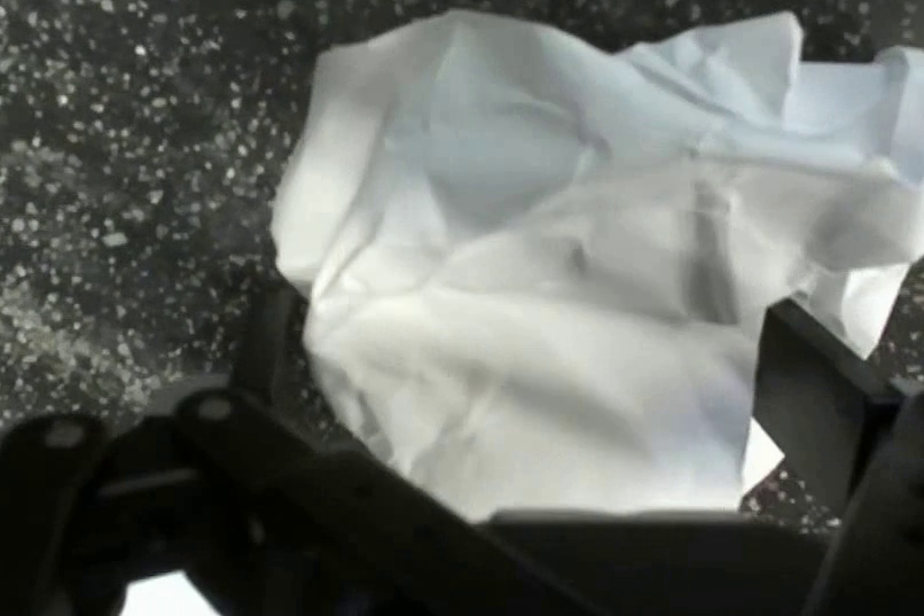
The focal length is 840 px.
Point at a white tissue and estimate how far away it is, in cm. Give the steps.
Pixel: (558, 201)
Endpoints: (278, 263), (907, 268)
Size in the image = √((907 - 278)² + (268 - 263)²) = 629 px
Actual size ≈ 11.4 cm
Depth = focal length · actual size / size in the image = 840 · 11.4 / 629 = 15.2 cm
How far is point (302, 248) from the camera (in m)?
0.164
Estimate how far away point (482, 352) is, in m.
0.163
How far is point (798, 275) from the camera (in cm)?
15.1
